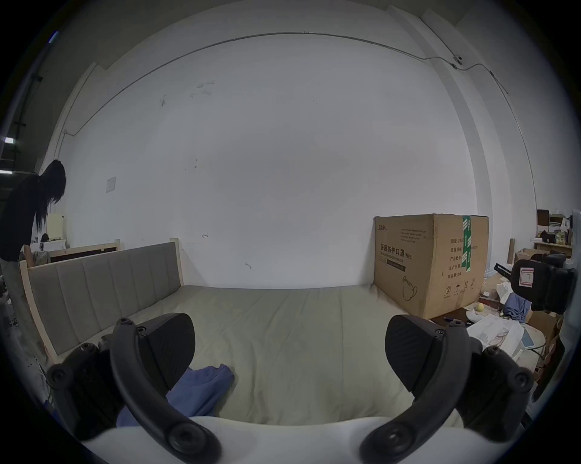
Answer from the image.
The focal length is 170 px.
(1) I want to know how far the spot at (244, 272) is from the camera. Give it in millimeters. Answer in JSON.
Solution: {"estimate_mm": 1190}
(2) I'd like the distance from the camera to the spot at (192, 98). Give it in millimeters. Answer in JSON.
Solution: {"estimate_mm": 1120}
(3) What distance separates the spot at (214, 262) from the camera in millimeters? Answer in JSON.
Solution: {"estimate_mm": 1192}
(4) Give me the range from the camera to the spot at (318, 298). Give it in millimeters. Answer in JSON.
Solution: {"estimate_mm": 987}
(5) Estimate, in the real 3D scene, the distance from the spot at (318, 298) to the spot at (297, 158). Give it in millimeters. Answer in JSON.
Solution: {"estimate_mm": 947}
